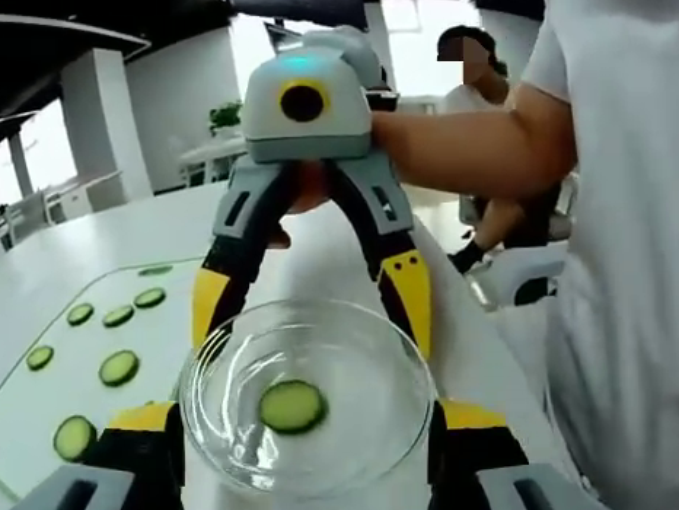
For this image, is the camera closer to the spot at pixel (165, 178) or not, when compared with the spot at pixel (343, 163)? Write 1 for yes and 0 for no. 0
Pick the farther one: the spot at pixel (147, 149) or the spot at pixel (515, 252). the spot at pixel (147, 149)
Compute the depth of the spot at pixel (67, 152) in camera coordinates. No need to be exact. 3164 mm
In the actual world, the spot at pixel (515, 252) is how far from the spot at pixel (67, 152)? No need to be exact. 5432 mm
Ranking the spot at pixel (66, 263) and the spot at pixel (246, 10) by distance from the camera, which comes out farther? the spot at pixel (246, 10)
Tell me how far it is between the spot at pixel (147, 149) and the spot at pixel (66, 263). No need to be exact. 4796 mm
